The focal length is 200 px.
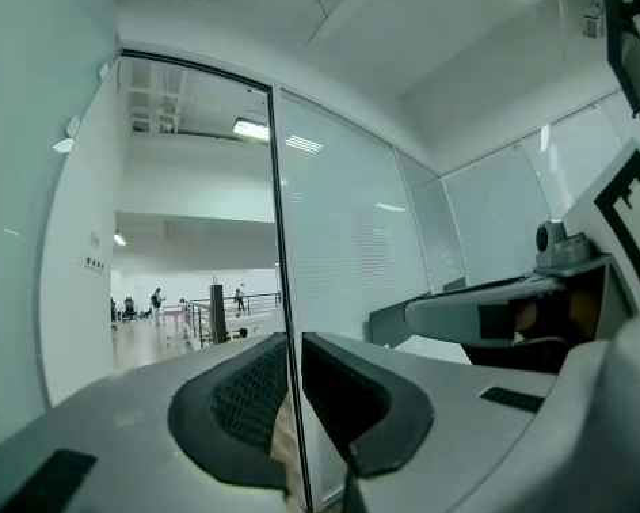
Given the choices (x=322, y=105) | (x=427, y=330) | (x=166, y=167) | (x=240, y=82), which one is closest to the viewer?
(x=427, y=330)

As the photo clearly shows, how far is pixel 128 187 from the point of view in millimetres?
1705

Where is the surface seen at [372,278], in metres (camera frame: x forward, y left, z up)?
(1.200, -0.303, -0.131)

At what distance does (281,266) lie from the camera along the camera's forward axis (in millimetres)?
830

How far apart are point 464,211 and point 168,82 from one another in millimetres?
3859

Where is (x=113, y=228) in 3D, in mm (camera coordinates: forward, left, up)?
(1534, 2202, 246)

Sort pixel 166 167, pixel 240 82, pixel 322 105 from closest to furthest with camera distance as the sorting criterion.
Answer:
pixel 240 82, pixel 322 105, pixel 166 167

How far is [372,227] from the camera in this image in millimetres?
1279

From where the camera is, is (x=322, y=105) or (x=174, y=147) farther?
(x=174, y=147)

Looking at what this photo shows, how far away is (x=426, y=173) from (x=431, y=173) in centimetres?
22.0

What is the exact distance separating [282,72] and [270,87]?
0.790ft

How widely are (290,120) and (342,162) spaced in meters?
0.411

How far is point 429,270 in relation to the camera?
5.551 feet

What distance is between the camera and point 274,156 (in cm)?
89.2

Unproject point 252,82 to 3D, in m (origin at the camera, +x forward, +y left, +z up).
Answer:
(0.875, 0.350, 0.984)

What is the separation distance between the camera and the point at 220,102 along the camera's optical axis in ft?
6.331

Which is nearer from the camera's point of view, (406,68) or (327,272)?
(327,272)

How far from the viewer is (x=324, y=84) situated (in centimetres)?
127.7

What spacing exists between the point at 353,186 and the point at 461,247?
2.094m

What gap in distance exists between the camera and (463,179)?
2.360 meters

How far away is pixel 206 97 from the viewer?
5.844 feet

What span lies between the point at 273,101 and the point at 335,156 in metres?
0.498

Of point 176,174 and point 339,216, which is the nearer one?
point 339,216
